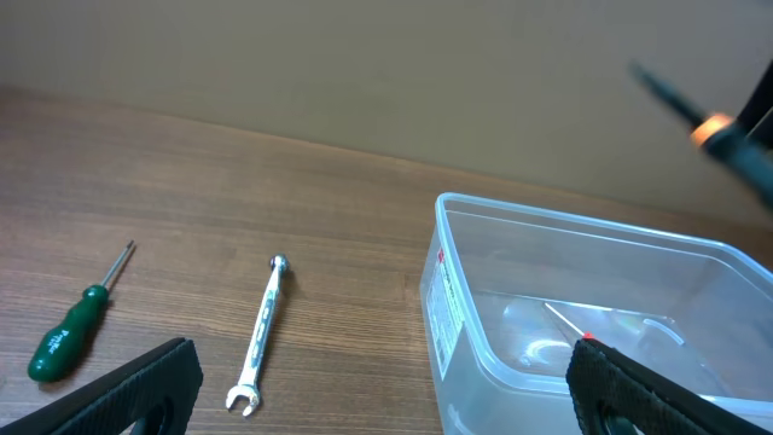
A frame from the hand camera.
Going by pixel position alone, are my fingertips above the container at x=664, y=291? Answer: no
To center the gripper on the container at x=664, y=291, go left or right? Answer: right
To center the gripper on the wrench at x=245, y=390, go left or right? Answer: left
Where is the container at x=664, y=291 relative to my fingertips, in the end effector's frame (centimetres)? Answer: right 28.4 cm, then down 17.0 cm, then forward 25.4 cm
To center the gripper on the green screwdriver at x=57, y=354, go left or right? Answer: left
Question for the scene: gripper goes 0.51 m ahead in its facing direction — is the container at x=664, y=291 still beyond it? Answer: no
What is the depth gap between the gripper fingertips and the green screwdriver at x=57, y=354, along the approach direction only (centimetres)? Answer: 10.3 cm
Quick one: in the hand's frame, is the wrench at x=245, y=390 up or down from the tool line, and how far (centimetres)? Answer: down 13.4 cm
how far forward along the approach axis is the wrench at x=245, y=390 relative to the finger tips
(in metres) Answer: 0.102 m
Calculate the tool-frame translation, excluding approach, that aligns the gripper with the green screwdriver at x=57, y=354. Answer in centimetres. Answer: left 19.9 cm, then down 10.5 cm
